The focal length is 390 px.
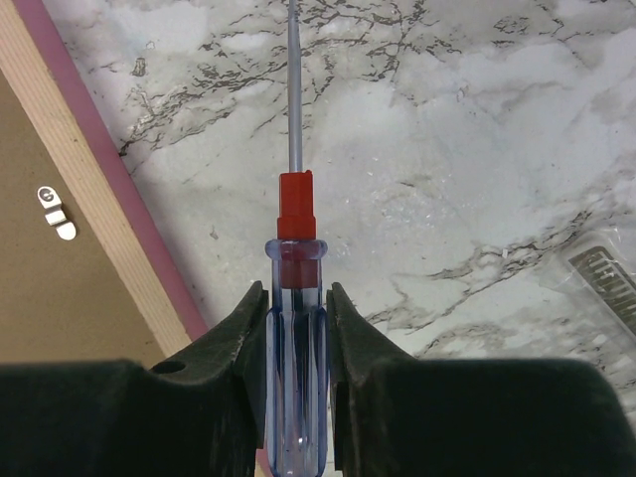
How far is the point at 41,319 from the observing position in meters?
0.178

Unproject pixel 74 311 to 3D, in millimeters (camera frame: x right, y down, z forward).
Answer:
(-114, 32, 178)

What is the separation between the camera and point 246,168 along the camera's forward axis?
6.71 inches

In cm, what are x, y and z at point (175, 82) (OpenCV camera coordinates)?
(-5.9, -6.4, 15.7)

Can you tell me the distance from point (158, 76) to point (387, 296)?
143mm

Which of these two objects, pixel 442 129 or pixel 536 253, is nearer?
pixel 442 129

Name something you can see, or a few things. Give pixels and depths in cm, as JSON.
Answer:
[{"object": "screwdriver", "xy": [296, 215], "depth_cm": 12.6}]

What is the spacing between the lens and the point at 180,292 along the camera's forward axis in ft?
0.589

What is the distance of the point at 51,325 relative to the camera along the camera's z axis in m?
0.180

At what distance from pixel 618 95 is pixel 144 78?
203mm

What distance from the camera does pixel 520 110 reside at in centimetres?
17.0

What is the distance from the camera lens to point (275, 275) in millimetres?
131

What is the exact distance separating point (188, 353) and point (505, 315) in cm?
17.7

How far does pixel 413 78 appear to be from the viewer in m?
0.162

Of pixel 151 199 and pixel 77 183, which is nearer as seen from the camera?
pixel 77 183

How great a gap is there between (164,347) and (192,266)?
0.126 ft

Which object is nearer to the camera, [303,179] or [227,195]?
[303,179]

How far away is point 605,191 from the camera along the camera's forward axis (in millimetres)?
185
